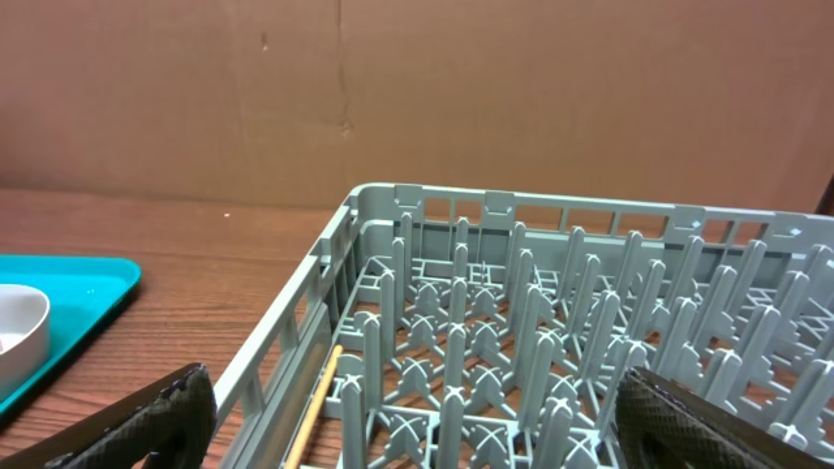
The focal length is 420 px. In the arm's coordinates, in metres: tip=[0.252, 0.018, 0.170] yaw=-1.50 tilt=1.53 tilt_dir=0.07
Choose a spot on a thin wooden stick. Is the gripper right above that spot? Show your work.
Thin wooden stick: pixel (300, 440)
Spot straight below the gripper: below the picture
Error right in the picture ≈ -0.064 m
Error up in the picture ≈ 0.103 m
Picture right, in the arm's axes = (cos(yaw), sin(yaw)) = (cos(-1.50), sin(-1.50)) = (0.071, -0.997)
Picture up, in the arm's axes = (-sin(yaw), cos(yaw)) = (0.997, 0.071)
Move = error right × picture right + error up × picture up = -0.064 × (0.071, -0.997) + 0.103 × (0.997, 0.071) = (0.098, 0.071) m
Goal = tip + move = (0.252, 0.018) + (0.098, 0.071) = (0.350, 0.089) m
Distance to move = √(0.098² + 0.071²) = 0.121 m
Lined up (within 0.02 m)? 0.121 ≥ 0.02, so no
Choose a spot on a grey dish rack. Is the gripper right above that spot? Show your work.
Grey dish rack: pixel (713, 288)
Spot straight below the gripper: below the picture
Error right in the picture ≈ 0.260 m
Error up in the picture ≈ 0.235 m
Picture right, in the arm's axes = (cos(yaw), sin(yaw)) = (cos(-1.50), sin(-1.50)) = (0.071, -0.997)
Picture up, in the arm's axes = (-sin(yaw), cos(yaw)) = (0.997, 0.071)
Move = error right × picture right + error up × picture up = 0.260 × (0.071, -0.997) + 0.235 × (0.997, 0.071) = (0.253, -0.243) m
Goal = tip + move = (0.252, 0.018) + (0.253, -0.243) = (0.505, -0.225) m
Distance to move = √(0.253² + (-0.243)²) = 0.351 m
Lined up (within 0.02 m)? 0.351 ≥ 0.02, so no
